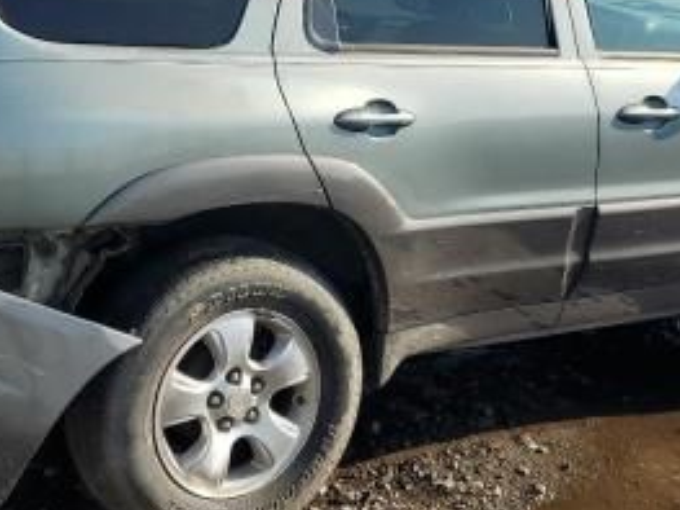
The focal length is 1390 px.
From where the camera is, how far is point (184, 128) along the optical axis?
11.2ft

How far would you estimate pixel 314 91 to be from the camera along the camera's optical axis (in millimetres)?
3648

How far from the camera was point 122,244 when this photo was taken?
11.3ft

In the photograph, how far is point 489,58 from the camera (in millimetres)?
4020

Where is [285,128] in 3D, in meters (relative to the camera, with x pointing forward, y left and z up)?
(3.57, 0.14, 0.33)

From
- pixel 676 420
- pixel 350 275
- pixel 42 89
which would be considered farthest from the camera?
pixel 676 420

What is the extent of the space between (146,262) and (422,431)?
145 centimetres

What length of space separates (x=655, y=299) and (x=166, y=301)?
1.85 metres

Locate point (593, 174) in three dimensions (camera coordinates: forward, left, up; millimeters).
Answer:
(4235, -771, 245)

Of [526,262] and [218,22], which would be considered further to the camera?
[526,262]

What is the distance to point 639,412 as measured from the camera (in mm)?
4913

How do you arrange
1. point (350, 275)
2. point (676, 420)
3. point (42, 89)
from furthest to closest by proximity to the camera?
point (676, 420) > point (350, 275) > point (42, 89)

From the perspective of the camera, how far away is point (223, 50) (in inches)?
139

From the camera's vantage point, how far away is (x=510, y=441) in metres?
4.59

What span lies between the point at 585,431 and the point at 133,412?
1.86 meters

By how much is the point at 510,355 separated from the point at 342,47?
1.98m

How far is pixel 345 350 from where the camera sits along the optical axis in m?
3.80

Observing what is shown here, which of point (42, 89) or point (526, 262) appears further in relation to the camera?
point (526, 262)

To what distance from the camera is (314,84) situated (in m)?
3.66

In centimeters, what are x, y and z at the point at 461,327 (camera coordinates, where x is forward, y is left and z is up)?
(415, -36, -21)

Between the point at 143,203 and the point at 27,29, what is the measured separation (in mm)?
498

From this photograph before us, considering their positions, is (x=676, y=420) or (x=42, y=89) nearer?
(x=42, y=89)

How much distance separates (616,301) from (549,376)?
0.76m
